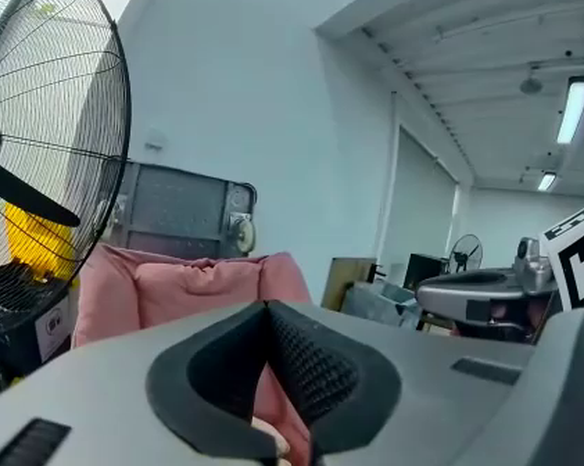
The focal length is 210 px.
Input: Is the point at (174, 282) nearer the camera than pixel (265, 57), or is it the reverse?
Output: point at (174, 282)
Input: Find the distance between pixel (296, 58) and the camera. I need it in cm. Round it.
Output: 112
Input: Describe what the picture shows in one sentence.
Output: A dark-tipped gripper is seen up close in a white-walled indoor space, with a pink padded seat, a large caged fan on the left and assorted equipment in the background.
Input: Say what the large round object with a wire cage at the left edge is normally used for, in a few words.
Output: Blowing air to cool people or a room
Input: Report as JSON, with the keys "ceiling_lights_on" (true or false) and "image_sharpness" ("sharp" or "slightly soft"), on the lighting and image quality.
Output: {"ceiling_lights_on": true, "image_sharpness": "slightly soft"}
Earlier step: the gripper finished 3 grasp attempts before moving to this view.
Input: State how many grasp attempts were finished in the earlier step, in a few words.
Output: 3 grasp attempts
